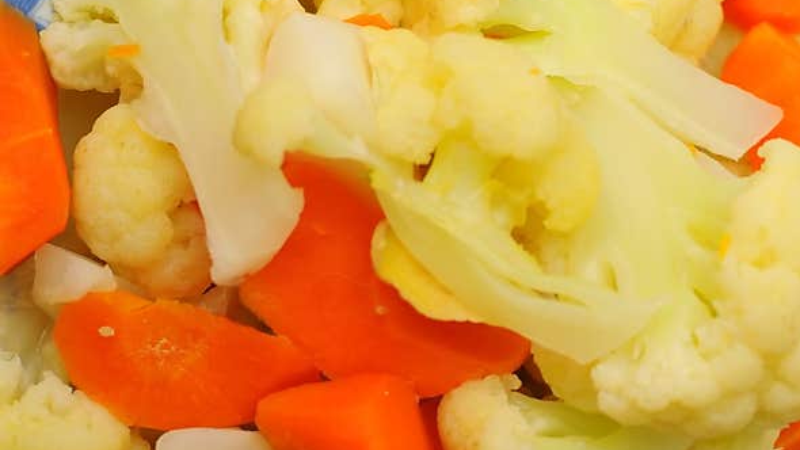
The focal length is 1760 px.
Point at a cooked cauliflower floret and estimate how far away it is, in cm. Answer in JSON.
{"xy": [545, 443], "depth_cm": 31.4}
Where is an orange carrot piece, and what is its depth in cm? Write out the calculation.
Pixel: (360, 298)
Opposite edges: (286, 176), (468, 380)
Size in pixels = √((468 - 286)² + (380 - 176)²) = 273 px
Physical size ≈ 4.8 cm
Depth = focal length × physical size / size in pixels = 1760 × 4.8 / 273 = 30.9 cm
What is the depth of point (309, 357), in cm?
31.2
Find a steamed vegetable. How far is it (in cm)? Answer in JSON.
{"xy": [176, 44], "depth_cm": 29.8}
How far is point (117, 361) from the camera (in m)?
0.300
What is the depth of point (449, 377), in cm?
31.5
